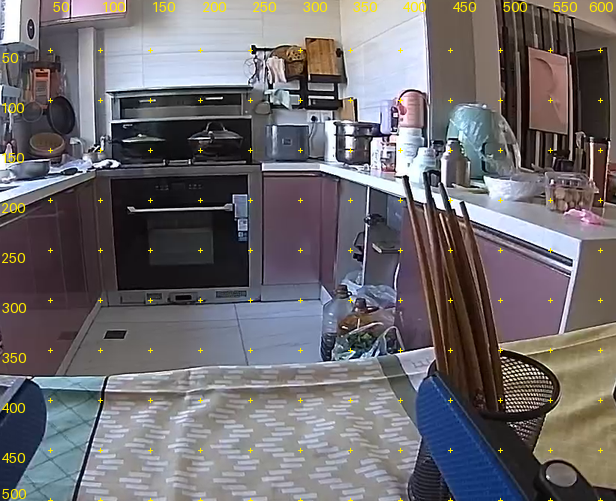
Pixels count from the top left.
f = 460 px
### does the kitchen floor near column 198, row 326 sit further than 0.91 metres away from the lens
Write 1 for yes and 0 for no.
1

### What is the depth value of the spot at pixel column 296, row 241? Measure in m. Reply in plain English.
2.60 metres, roughly.

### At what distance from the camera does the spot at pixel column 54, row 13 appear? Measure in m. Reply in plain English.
It's 2.18 metres away.

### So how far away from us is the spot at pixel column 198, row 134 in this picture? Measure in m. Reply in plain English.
Looks like 2.49 metres.

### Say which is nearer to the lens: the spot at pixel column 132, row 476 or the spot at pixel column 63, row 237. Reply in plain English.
The spot at pixel column 132, row 476.

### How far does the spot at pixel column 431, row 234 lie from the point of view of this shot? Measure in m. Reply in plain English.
0.32 metres, roughly.

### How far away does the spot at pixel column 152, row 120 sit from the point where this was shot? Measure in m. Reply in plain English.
I'd say 2.53 metres.

